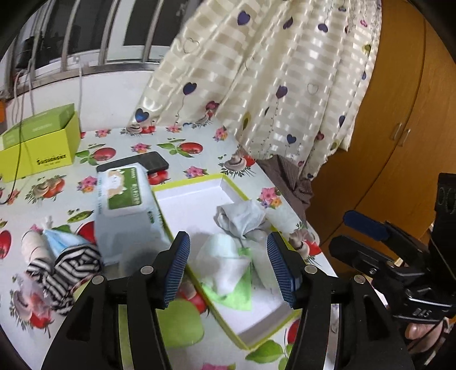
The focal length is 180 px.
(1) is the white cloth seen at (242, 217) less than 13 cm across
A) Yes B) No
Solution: A
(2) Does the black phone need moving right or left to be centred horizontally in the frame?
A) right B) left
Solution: A
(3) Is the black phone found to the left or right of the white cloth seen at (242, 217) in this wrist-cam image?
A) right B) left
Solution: B
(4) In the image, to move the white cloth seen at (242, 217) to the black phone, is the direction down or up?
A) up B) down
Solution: A
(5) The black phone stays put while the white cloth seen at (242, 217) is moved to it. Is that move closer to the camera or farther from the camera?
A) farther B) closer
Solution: A
